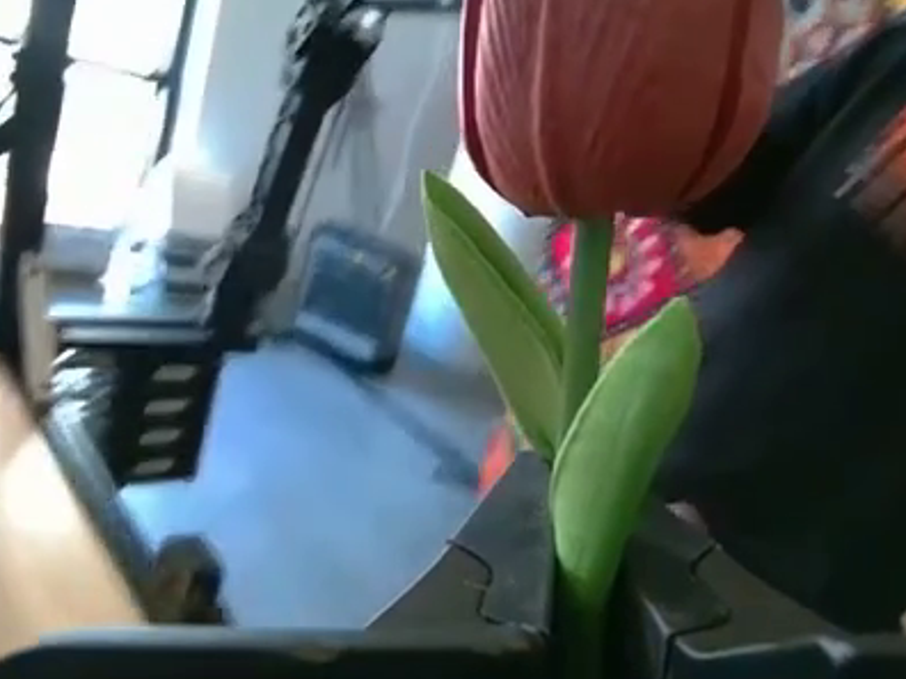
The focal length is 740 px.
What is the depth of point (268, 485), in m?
2.273
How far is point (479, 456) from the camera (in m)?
2.992
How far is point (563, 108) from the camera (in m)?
0.091
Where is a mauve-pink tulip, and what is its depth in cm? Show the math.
Pixel: (628, 65)
Edge pixels: (461, 84), (774, 84)
Size in pixels = 774 - 461 = 313 px
Physical size: about 4.0 cm
Distance = focal length * physical size / size in pixels = 740 * 4.0 / 313 = 9.5 cm
